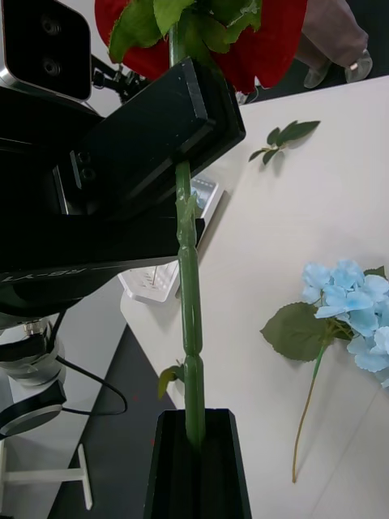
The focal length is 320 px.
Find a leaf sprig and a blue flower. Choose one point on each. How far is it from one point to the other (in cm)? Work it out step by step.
Leaf sprig: pixel (284, 134), depth ≈ 65.3 cm
Blue flower: pixel (348, 307), depth ≈ 35.7 cm
Gap across the image ≈ 31.4 cm
Depth gap = 65.3 - 35.7 = 29.6 cm
Total distance = √(gap across the image² + depth gap²) = √(31.4² + 29.6²) = 43.2 cm
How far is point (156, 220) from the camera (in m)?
0.143
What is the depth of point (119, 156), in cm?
10.5
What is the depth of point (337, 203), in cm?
50.8
